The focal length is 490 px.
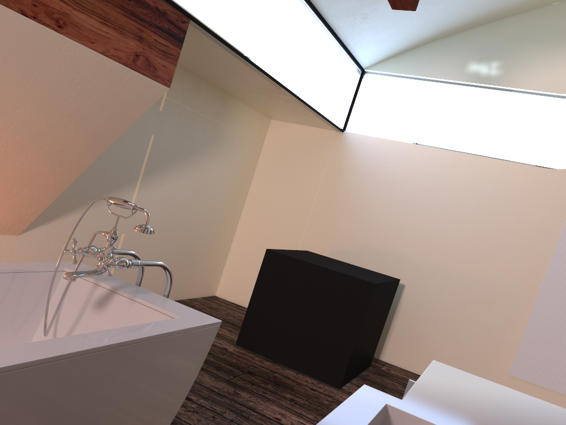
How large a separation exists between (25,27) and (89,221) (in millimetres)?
1721

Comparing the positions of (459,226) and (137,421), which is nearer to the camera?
(137,421)

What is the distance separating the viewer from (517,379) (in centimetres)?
393

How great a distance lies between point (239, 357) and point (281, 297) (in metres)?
0.52

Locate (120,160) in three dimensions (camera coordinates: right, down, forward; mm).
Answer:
(-1136, -501, 3417)

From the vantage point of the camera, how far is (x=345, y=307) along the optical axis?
3.39m

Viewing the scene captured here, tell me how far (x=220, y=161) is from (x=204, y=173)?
0.23 metres

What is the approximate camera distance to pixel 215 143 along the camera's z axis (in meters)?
4.32

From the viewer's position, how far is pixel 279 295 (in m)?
3.61

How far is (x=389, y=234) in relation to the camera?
4.40 metres

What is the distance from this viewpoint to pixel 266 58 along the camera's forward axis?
326 centimetres

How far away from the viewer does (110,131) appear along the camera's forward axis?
2541 mm

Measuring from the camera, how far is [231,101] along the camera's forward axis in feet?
14.2

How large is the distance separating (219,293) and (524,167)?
3097 millimetres

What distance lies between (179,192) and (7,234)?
1492 mm

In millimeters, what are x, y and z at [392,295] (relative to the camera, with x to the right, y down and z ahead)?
(886, 509, 3956)

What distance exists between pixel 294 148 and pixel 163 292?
1.88 m

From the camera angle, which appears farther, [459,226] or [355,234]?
[355,234]

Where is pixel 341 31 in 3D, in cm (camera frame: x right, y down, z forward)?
(47, -161, 392)

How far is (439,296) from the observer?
4.19 m

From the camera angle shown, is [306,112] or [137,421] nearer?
[137,421]

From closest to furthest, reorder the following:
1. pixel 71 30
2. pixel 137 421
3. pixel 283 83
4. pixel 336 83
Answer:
pixel 137 421, pixel 71 30, pixel 283 83, pixel 336 83

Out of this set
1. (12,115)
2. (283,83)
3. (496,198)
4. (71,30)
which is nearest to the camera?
(71,30)
